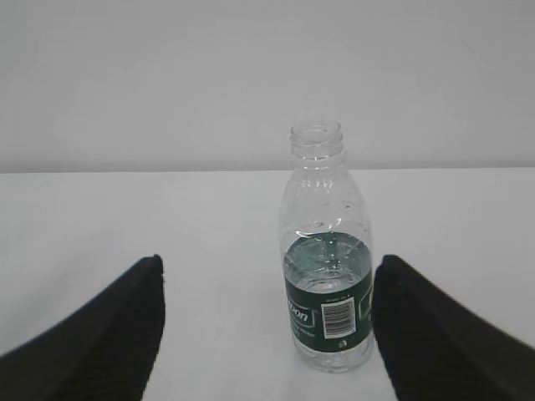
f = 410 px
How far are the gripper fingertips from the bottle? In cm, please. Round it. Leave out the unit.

12

